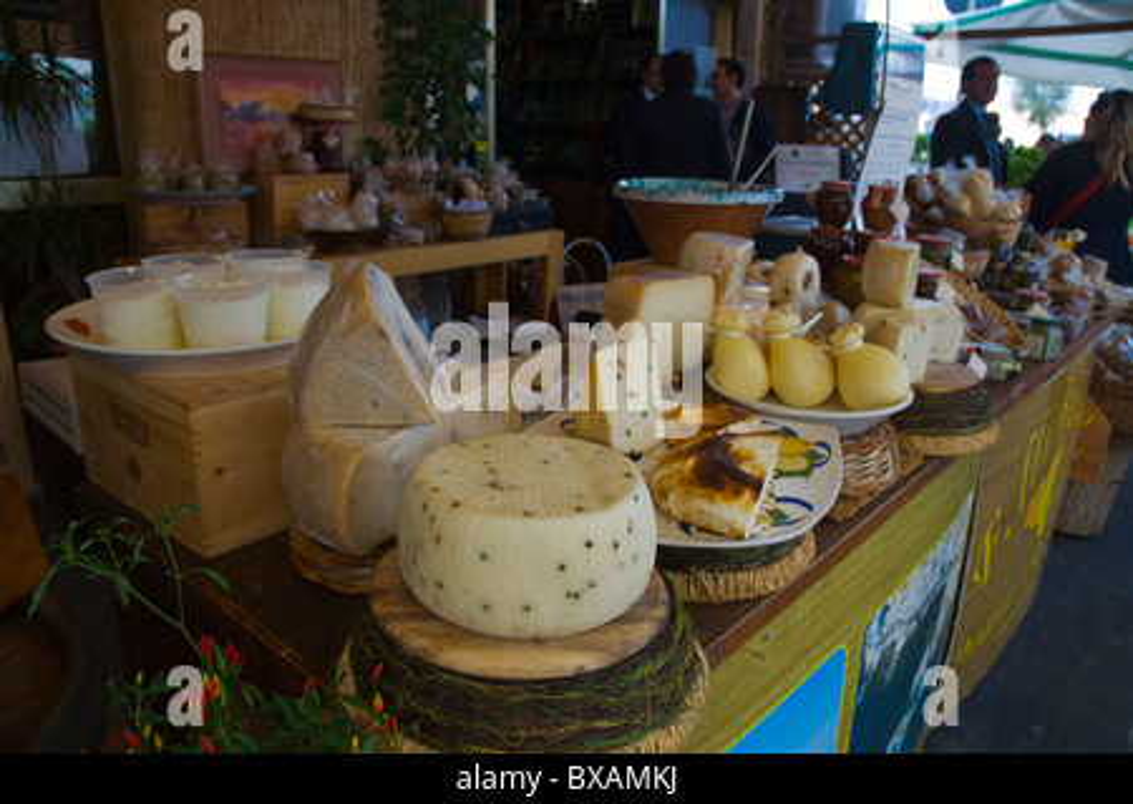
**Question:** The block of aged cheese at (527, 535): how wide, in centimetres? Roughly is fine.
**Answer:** Approximately 22 cm.

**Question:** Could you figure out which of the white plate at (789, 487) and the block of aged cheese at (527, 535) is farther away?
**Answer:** the white plate

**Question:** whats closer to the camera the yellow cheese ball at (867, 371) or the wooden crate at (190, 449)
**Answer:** Looks like the wooden crate.

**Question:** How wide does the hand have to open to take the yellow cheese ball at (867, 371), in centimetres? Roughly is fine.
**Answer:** I'd put it at 9 cm.

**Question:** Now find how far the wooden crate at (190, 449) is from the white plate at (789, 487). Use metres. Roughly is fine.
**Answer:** Somewhere around 0.67 m.

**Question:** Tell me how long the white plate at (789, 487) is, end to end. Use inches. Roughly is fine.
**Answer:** My estimate is 14 in.

